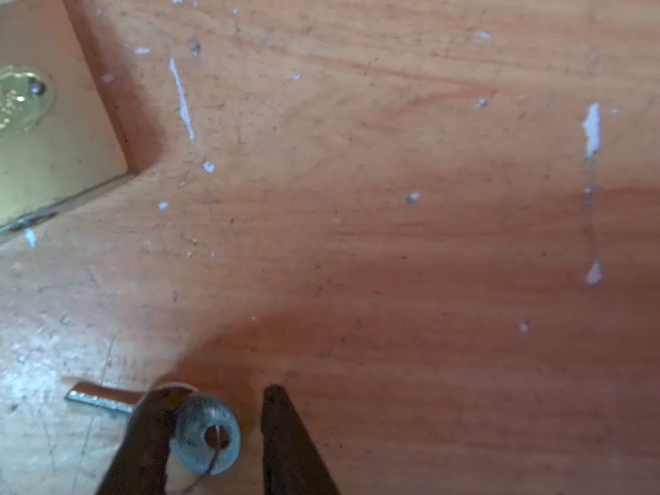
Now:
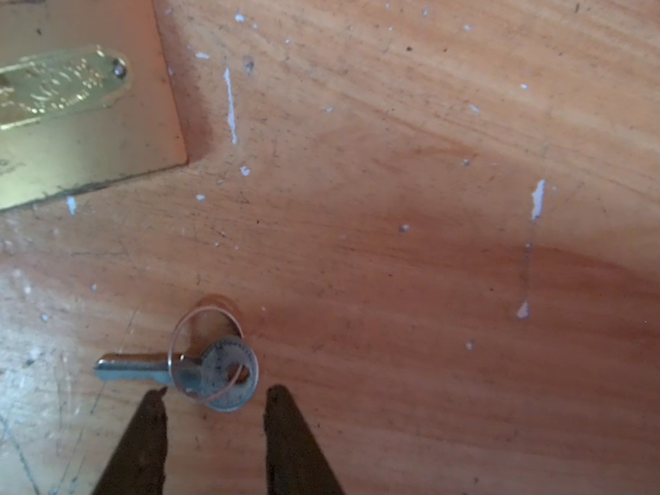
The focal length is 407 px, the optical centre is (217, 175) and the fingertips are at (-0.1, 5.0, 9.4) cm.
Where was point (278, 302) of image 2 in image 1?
[270, 308]
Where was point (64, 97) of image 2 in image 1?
out of view
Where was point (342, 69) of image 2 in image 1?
[305, 27]
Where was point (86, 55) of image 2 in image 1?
[0, 80]
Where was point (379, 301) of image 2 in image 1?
[395, 290]
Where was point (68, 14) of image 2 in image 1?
out of view
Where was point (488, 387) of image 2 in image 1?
[559, 377]
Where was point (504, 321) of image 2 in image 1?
[569, 291]
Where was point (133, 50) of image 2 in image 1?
[50, 62]
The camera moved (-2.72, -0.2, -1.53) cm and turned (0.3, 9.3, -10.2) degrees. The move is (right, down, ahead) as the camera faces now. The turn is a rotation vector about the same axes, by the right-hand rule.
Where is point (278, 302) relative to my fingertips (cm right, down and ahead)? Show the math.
Same point in image 1: (270, 308)
Lens distortion: small
With the camera's turn undone = (270, 308) rotated by (-0.3, -9.3, 10.2) degrees = (180, 311)
Parallax in x = 180 - 278 = -98 px
Pixels from centre = 180 - 217 = -37 px
Depth = (focal length × move right - pixels from centre × move ahead) / parallax = (407 × (-2.72) - (-37) × (-1.53)) / (-98) = (-1107.04 - 56.61) / (-98) = -1163.65 / (-98) = 11.9 cm
Right of the camera ≈ 1.8 cm
Down from the camera ≈ 3.5 cm
Offset = (right, down, depth) - fingertips = (1.8, 3.5, 11.9) - (-0.1, 5.0, 9.4) = (1.9, -1.5, 2.5) cm
Between the fingers? no
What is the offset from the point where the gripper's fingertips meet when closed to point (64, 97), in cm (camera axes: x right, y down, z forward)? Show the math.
Same point in image 1: out of view, so can't triangulate
Depth ≈ 9.8 cm
Right of the camera ≈ -3.6 cm
Down from the camera ≈ -1.7 cm
Offset = (right, down, depth) - fingertips = (-3.6, -1.7, 9.8) - (-0.1, 5.0, 9.4) = (-3.5, -6.7, 0.4) cm
Between the fingers? no
